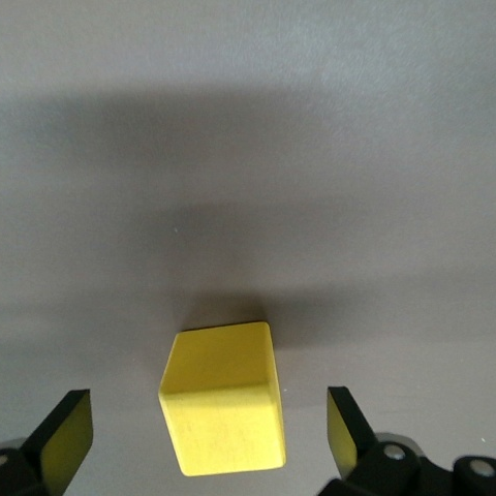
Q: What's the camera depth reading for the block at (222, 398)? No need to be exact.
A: 17 centimeters
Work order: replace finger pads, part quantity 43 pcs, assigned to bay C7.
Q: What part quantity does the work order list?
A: The work order lists a part quantity of 43 pcs.
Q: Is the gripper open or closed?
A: The gripper is open, with a wide gap between its two fingers.
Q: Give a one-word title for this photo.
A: Block
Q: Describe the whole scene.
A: A plain yellow block sits on a smooth grey surface, with soft shadows spreading out behind it. Two dark gripper fingers with yellowish inner faces reach in from the bottom corners, one on either side of the block.
